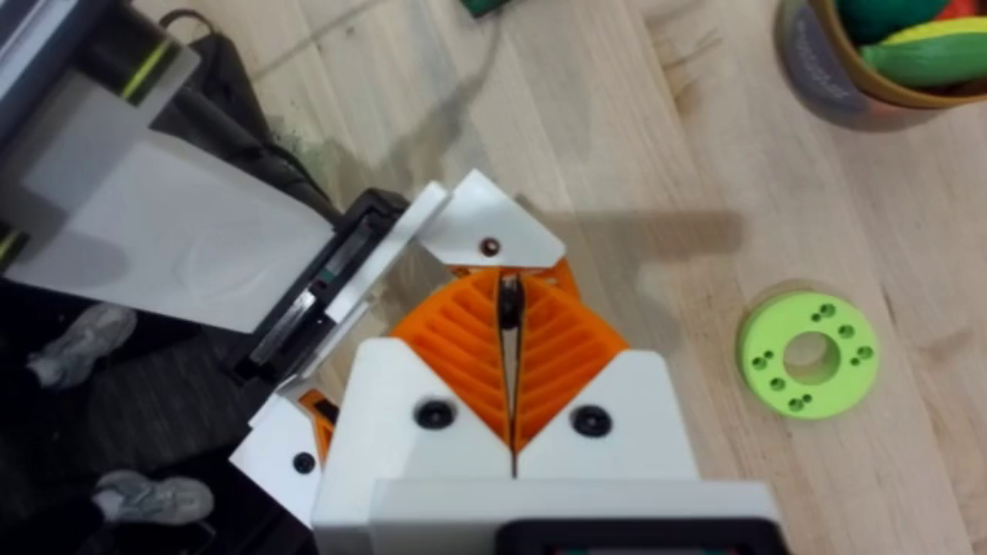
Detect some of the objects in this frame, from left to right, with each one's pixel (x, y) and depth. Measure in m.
gray sneaker: [67, 361], 1.199 m
gray sneaker: [122, 495], 1.130 m
brown bucket: [821, 60], 0.323 m
lime green plastic ring: [847, 370], 0.378 m
dark green object: [944, 60], 0.284 m

